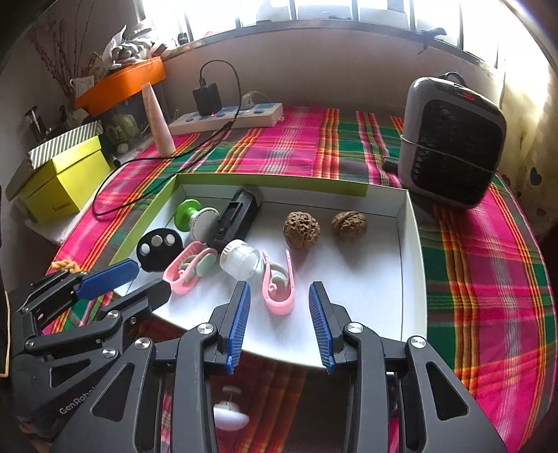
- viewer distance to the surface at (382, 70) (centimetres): 32.9
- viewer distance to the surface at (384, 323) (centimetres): 12.7
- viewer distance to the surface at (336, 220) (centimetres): 16.6
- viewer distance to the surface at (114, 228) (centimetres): 23.4
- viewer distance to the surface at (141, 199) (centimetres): 26.2
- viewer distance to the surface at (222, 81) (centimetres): 43.4
